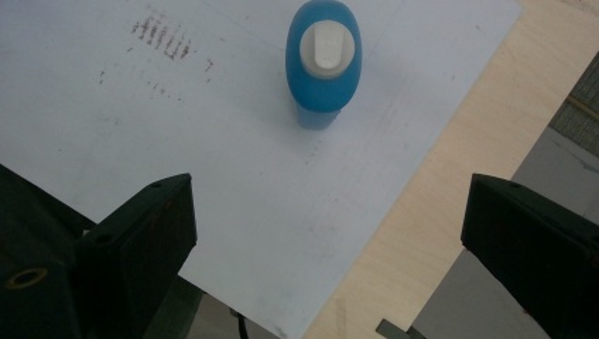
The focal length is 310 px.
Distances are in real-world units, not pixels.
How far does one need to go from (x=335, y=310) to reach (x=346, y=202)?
0.138 m

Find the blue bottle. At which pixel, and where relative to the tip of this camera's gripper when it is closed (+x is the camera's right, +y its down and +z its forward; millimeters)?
(324, 60), offset (5, -68, 60)

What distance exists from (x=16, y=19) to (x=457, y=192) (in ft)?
1.881

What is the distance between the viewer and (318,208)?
0.378m

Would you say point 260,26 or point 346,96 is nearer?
point 346,96

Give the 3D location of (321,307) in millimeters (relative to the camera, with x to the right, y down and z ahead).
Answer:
(28, 175, 387)

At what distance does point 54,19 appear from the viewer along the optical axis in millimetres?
367

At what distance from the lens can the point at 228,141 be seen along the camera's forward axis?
375 millimetres

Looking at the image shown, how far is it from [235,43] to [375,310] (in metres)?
0.373

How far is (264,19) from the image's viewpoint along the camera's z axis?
1.198ft

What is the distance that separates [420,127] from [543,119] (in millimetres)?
151

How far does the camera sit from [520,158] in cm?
37.4

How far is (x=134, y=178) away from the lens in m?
0.379

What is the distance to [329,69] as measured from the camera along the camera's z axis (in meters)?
0.179

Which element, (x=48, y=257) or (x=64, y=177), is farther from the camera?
(x=48, y=257)

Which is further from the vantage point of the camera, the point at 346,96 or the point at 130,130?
the point at 130,130

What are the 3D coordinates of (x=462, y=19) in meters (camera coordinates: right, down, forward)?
(0.195, -0.179, 0.363)

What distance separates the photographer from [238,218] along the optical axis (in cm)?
38.0
